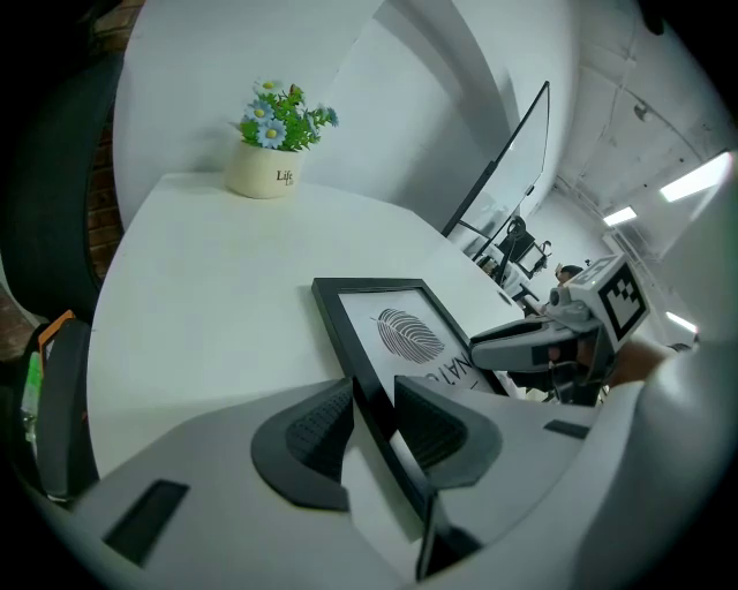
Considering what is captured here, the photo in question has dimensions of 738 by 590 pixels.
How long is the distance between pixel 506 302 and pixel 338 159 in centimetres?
74.7

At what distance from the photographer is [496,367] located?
0.141 metres

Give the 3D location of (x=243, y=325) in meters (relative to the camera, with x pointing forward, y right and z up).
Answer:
(0.100, -0.085, -0.022)

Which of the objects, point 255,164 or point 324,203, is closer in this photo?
point 255,164

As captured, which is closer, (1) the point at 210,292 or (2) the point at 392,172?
(1) the point at 210,292

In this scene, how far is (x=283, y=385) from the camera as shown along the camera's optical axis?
0.288ft

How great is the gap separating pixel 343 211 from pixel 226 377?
13.07 inches

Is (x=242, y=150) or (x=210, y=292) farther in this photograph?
(x=242, y=150)

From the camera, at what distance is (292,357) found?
4.02 inches

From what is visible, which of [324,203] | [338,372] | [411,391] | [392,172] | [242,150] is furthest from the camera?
[392,172]

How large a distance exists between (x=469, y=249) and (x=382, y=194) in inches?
83.66

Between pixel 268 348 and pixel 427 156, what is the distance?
3.377 ft

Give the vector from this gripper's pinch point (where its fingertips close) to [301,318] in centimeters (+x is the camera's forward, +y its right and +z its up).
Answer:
(1.5, -6.1, 3.4)

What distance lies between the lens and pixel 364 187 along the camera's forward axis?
2.283 ft

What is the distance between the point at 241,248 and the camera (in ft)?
0.469

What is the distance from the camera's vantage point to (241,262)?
13.3 centimetres

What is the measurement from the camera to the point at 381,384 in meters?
0.106

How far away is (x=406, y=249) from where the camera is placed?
1.090ft

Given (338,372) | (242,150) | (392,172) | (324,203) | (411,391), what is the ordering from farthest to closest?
(392,172) → (324,203) → (242,150) → (338,372) → (411,391)

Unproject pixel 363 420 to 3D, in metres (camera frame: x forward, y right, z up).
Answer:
(0.098, -0.005, -0.083)

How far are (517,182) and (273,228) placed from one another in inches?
59.23

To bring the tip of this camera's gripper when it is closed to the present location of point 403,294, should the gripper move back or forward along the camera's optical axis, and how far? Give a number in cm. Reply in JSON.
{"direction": "forward", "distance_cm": 9.1}

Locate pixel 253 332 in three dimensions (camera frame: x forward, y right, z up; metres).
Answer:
(0.100, -0.078, -0.026)

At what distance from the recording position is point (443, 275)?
32.5cm

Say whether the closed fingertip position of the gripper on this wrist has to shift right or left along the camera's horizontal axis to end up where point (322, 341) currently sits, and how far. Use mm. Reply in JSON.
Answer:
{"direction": "left", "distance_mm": 44}

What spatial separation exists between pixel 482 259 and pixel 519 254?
60.9cm

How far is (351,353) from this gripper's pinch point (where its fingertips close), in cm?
2.5
